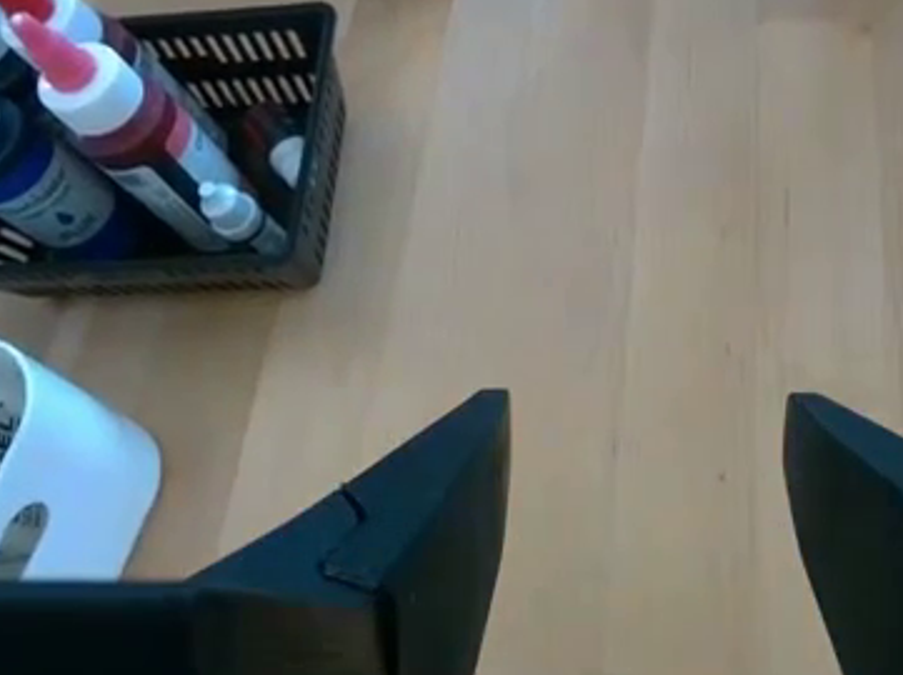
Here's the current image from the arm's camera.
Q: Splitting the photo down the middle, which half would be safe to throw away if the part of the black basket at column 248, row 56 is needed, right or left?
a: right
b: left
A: a
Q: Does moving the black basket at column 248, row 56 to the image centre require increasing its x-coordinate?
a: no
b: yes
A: b
